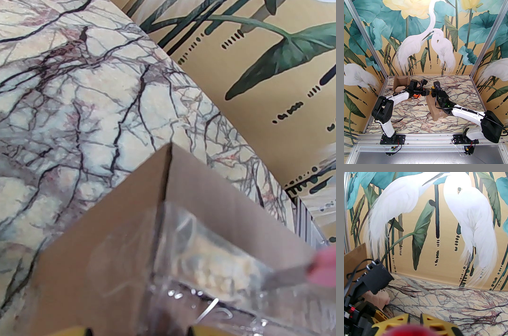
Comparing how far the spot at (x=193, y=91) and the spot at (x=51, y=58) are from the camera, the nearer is the spot at (x=51, y=58).
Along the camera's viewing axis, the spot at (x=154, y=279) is 9 cm out.
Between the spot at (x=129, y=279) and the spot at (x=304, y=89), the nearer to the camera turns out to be the spot at (x=129, y=279).
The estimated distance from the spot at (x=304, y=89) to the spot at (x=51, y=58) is 49 cm.
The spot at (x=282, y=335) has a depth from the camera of 12 cm.
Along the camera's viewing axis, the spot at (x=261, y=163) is 64 cm out.
